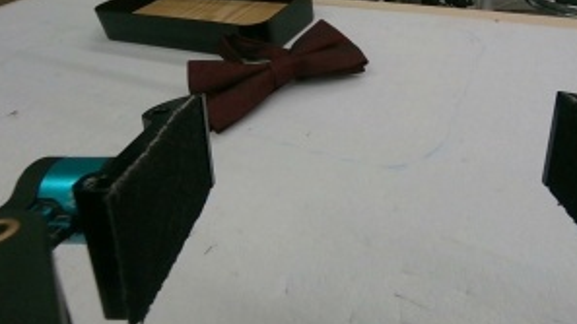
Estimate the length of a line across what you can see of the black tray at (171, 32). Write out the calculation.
Physical size ≈ 20.1 cm
Opposite edges: (96, 11), (309, 20)
Apparent size = √((309 - 96)² + (20 - 11)²) = 213 px
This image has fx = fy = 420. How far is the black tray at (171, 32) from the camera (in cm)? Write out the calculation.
Distance = focal length × physical size / apparent size = 420 × 20.1 / 213 = 39.6 cm
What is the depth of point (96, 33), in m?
0.430
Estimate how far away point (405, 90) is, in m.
0.280
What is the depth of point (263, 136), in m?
0.253
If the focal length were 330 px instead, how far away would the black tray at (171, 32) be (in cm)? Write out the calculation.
Distance = focal length × physical size / apparent size = 330 × 20.1 / 213 = 31.1 cm
